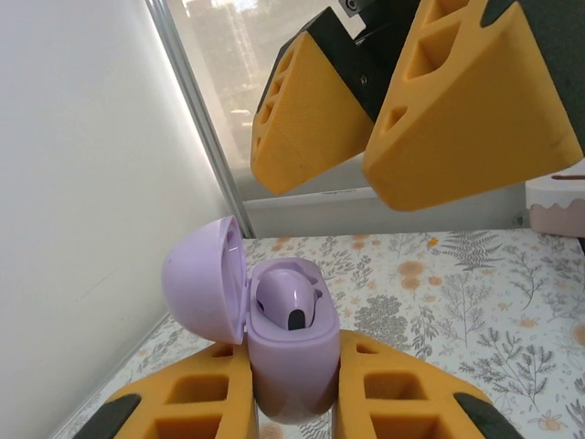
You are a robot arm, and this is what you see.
distance from camera to point (102, 54) ... 70 cm.
measured distance point (102, 54) to point (160, 305) ... 53 cm.
3D distance between point (39, 99) and point (349, 139) ... 65 cm.
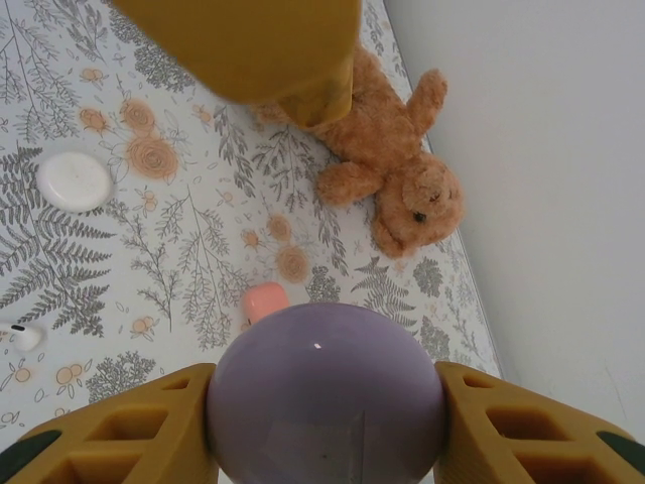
distance from camera to point (432, 369) ... 8 cm.
measured distance point (11, 280) to point (288, 132) ... 31 cm.
3D distance between point (284, 386) and point (571, 142) ... 62 cm.
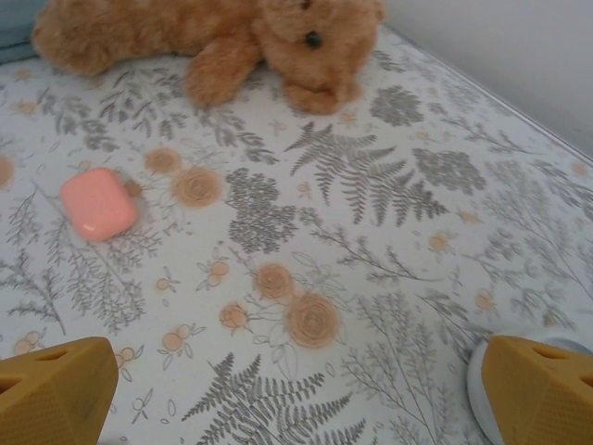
distance from camera to point (223, 163) ... 33 cm.
measured distance point (111, 99) to point (223, 163) ... 13 cm.
3D distance between point (393, 95) and point (81, 64) ... 31 cm.
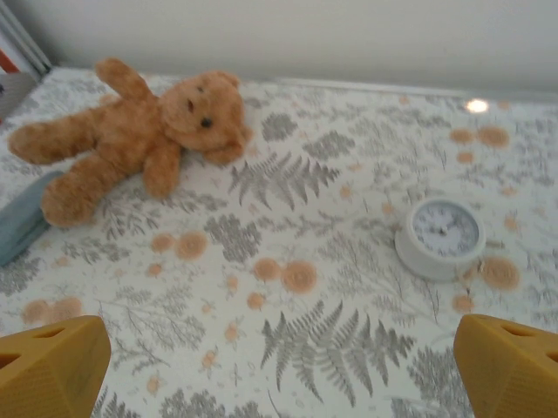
distance from camera to point (166, 161) ... 48 cm.
measured distance point (513, 253) to point (51, 353) ... 43 cm.
3D distance between point (321, 328) and point (501, 169) ... 31 cm.
